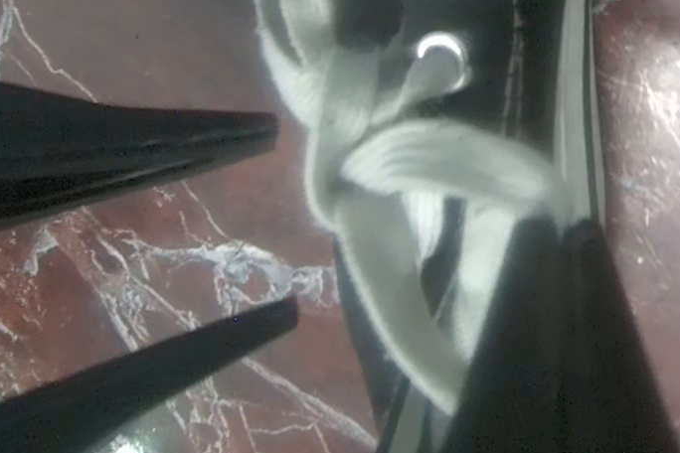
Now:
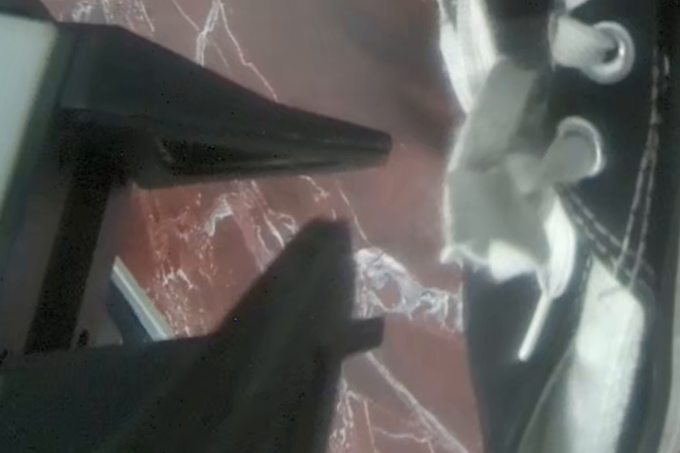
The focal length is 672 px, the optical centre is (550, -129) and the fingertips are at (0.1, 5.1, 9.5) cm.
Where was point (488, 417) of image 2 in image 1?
[373, 377]
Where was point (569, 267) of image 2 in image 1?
[442, 198]
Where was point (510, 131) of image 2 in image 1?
[366, 70]
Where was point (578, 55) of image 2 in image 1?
out of view
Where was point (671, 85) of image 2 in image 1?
out of view
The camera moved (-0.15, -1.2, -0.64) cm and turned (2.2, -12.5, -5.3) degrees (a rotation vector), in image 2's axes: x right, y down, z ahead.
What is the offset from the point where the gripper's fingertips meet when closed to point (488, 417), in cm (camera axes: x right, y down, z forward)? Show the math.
Same point in image 1: (373, 377)
Lens distortion: small, but non-square pixels can throw off triangulation
Depth by eye ≈ 15.5 cm
Right of the camera ≈ -1.4 cm
Down from the camera ≈ 11.8 cm
From the fingertips = (right, down, depth) - fingertips = (-1.4, 11.8, 15.5) - (0.1, 5.1, 9.5) = (-1.5, 6.7, 6.0) cm
Is that point where the fingertips would close? no
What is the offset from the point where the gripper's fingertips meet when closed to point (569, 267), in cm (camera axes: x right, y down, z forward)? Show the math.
Same point in image 1: (442, 198)
Lens distortion: small, but non-square pixels can throw off triangulation
Depth by eye ≈ 12.7 cm
Right of the camera ≈ 0.4 cm
Down from the camera ≈ 7.0 cm
From the fingertips = (right, down, depth) - fingertips = (0.4, 7.0, 12.7) - (0.1, 5.1, 9.5) = (0.3, 1.9, 3.2) cm
Is that point where the fingertips would close? no
